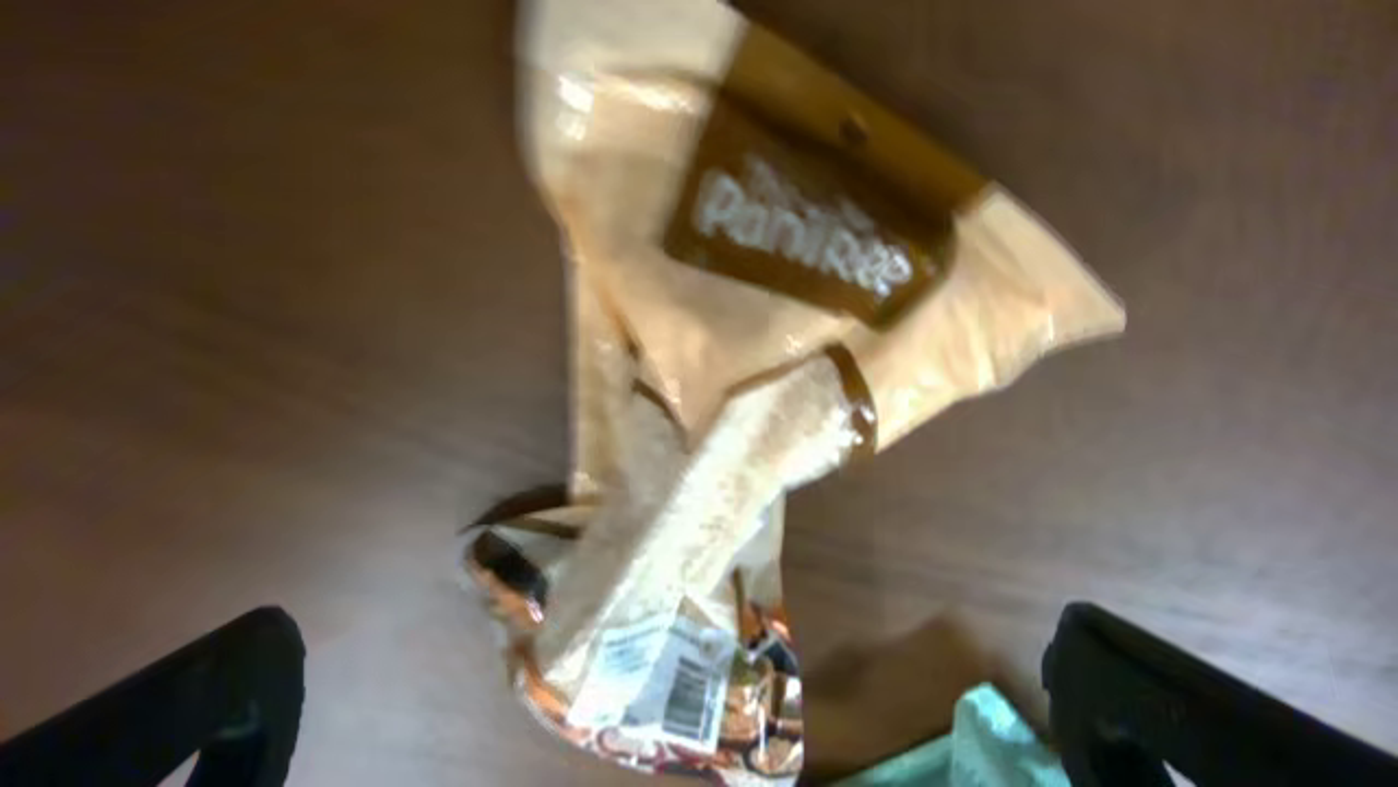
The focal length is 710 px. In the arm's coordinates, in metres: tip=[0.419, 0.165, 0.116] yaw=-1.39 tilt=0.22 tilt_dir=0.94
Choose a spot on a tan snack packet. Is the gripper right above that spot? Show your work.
Tan snack packet: pixel (822, 287)
Where the gripper would land: (748, 433)
Gap right in the picture ≈ 0.016 m
Gap up in the picture ≈ 0.036 m
Picture right, in the arm's axes = (cos(yaw), sin(yaw)) = (cos(-1.39), sin(-1.39)) = (0.180, -0.984)
Picture up, in the arm's axes = (-sin(yaw), cos(yaw)) = (0.984, 0.180)
Move = gap right * picture right + gap up * picture up = 0.016 * (0.180, -0.984) + 0.036 * (0.984, 0.180) = (0.038, -0.009) m
Goal = tip + move = (0.419, 0.165) + (0.038, -0.009) = (0.457, 0.156) m
Distance to move = sqrt(0.038^2 + (-0.009)^2) = 0.039 m
Lined up (within 0.02 m)? 0.039 >= 0.02, so no
